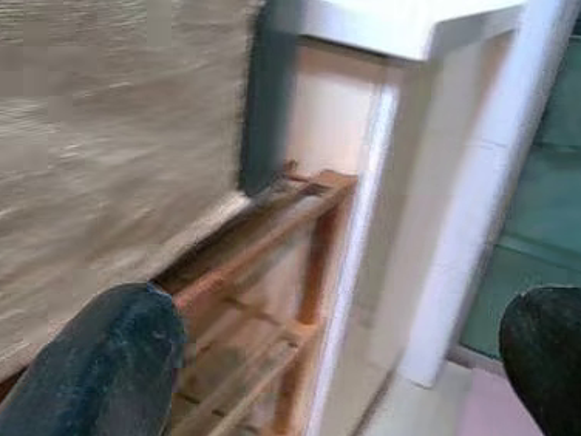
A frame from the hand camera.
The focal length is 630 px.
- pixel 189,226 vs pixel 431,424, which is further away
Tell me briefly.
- pixel 431,424
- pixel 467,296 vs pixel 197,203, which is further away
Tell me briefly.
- pixel 467,296
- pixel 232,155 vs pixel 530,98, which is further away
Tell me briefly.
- pixel 530,98
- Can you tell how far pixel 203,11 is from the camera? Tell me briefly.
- About 344 mm.
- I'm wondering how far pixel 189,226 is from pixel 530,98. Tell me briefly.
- Best guess: 805 mm.
